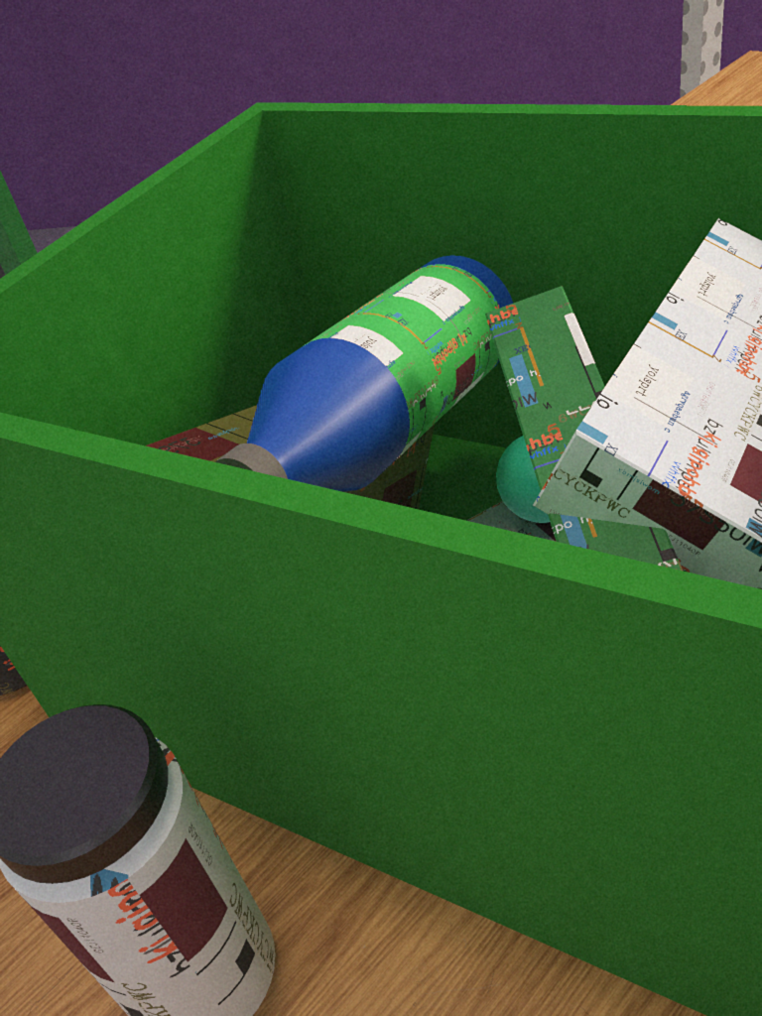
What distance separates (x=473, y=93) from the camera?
2808 mm

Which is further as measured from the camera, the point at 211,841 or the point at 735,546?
the point at 211,841

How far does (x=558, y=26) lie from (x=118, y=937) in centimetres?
283.6

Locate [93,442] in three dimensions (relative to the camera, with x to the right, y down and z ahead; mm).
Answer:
(-94, -22, 307)

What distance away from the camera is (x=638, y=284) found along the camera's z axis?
0.49 metres

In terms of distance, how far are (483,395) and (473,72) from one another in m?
2.50

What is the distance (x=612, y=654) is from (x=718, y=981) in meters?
0.17

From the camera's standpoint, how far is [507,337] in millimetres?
381

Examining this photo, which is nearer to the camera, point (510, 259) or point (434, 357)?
point (434, 357)

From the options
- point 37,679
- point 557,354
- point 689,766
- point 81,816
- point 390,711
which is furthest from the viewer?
point 37,679

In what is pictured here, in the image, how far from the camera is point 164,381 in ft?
1.67

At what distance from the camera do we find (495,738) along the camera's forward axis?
0.29m

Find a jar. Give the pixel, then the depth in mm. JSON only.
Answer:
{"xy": [130, 867], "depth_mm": 288}

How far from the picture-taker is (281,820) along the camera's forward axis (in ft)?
1.42

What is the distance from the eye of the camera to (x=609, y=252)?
0.49 meters

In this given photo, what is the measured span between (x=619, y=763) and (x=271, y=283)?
396 mm

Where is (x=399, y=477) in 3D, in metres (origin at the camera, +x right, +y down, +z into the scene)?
(0.011, -0.017, 0.539)

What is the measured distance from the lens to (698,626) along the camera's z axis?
0.706 feet
